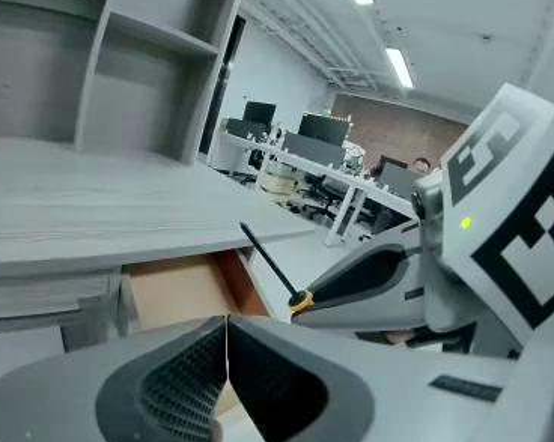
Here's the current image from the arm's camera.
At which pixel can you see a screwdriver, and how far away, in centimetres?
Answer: (301, 301), 17.2 cm
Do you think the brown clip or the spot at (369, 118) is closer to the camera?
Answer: This photo doesn't show any brown clip.
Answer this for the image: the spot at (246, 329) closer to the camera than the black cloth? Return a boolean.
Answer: There isn't a black cloth in this view.
